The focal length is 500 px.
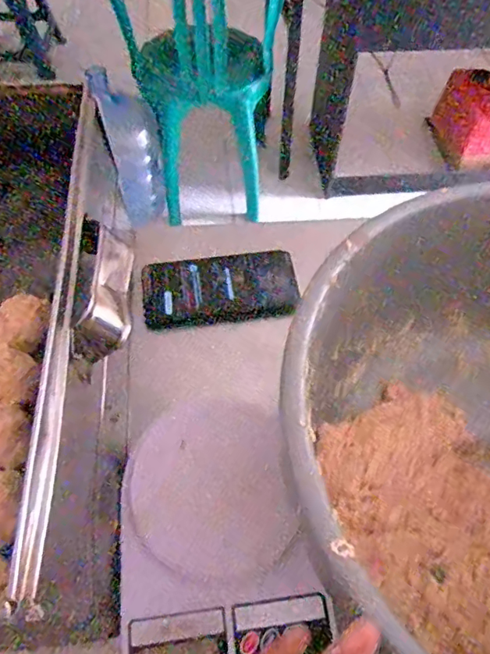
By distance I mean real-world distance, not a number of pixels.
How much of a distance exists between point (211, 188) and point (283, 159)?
321 mm

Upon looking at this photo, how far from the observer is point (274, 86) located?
1.546 meters

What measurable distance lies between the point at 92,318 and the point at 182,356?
17.9cm

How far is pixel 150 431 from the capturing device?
1.359ft

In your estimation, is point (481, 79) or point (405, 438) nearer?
point (405, 438)

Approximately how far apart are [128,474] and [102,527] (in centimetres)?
4.2

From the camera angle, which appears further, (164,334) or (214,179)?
(214,179)

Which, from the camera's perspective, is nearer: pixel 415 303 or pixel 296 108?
pixel 415 303

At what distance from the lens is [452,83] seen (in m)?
1.668

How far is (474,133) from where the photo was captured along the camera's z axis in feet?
5.533

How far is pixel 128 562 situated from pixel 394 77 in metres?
1.804

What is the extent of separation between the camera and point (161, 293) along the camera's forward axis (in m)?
0.514

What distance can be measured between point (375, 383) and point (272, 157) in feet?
4.634

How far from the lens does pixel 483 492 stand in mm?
388

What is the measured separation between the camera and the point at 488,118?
1639 millimetres

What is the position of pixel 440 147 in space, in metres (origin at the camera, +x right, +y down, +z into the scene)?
(0.709, -0.649, 1.799)

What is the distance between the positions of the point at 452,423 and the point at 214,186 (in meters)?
1.326

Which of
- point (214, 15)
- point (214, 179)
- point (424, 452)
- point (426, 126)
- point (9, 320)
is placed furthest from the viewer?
point (426, 126)

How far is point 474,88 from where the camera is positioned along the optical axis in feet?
5.356

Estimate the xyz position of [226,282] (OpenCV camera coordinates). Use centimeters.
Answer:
(-2.0, -4.7, 52.8)

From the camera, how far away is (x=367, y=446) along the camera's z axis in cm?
40.6

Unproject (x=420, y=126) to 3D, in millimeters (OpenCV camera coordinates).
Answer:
(640, -734, 1813)

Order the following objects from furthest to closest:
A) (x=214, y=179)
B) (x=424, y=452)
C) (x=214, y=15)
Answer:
1. (x=214, y=179)
2. (x=214, y=15)
3. (x=424, y=452)
